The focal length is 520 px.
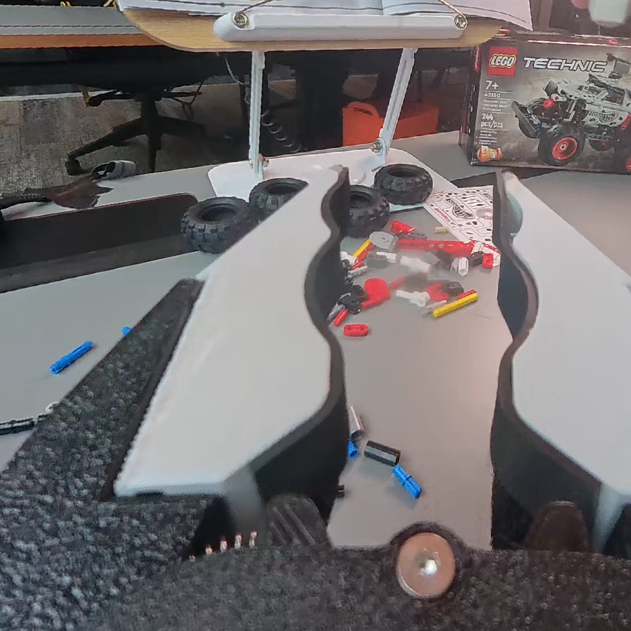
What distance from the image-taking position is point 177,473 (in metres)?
0.072

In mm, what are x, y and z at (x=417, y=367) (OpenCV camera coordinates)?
(63, 28, 308)

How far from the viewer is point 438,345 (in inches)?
12.60

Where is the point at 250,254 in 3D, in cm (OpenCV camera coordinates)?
(-1.1, -1.3, 10.5)

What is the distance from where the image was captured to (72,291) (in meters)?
0.390

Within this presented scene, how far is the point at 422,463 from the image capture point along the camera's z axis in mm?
256

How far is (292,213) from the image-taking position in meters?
0.115

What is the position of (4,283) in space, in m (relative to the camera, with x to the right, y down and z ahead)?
(-0.200, -0.028, 0.401)

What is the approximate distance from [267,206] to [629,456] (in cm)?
39.5

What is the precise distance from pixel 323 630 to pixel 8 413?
29.1 cm

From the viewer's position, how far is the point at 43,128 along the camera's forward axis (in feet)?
9.547

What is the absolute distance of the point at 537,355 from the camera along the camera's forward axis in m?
0.077

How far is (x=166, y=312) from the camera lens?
0.095 meters

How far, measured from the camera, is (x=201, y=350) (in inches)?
3.45
